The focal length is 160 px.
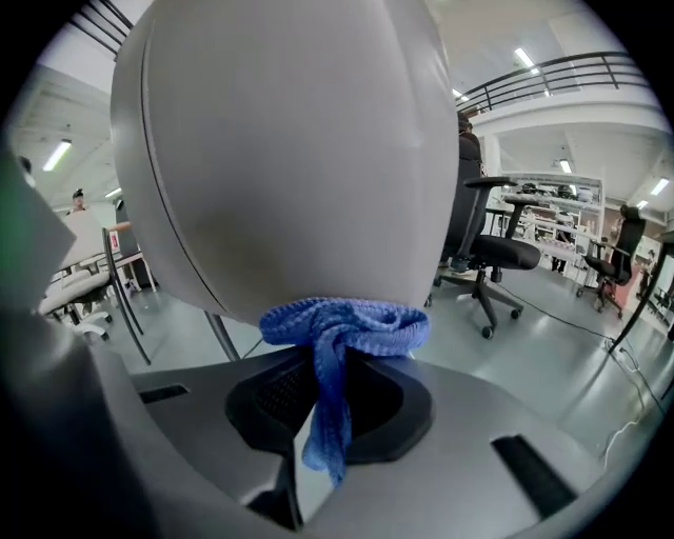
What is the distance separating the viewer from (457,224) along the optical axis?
0.791m

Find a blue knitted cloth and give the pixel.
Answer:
(343, 325)

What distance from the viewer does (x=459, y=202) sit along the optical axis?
0.762 metres

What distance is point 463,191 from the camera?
2.464 ft

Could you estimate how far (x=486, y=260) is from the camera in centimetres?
60.9

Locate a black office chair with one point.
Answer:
(495,254)

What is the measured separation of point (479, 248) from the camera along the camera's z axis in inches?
23.70

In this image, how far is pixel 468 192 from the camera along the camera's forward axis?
0.756 m
